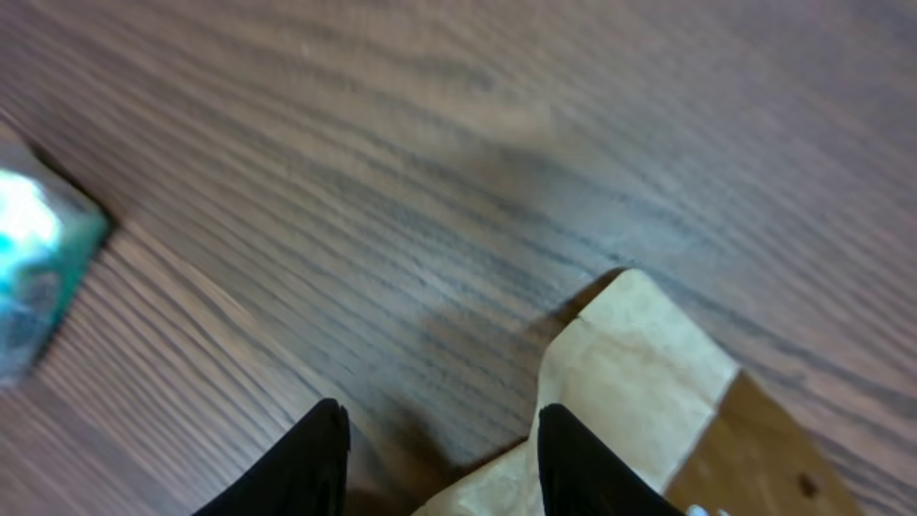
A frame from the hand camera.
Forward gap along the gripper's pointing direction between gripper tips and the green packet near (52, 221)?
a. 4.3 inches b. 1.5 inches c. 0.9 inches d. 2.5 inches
d.

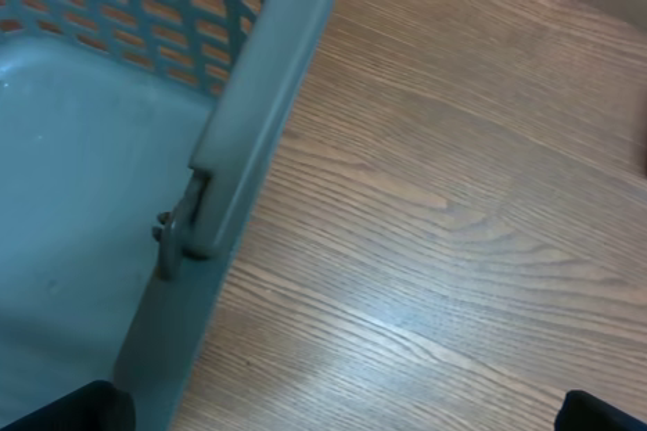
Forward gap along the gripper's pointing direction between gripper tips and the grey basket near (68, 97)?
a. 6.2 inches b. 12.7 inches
b.

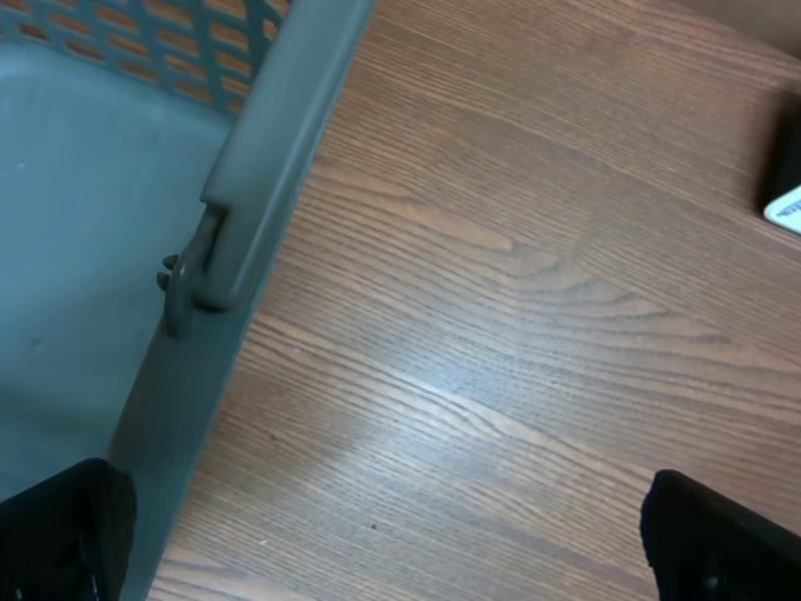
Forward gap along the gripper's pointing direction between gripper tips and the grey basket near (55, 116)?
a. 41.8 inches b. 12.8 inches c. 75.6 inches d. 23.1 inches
b.

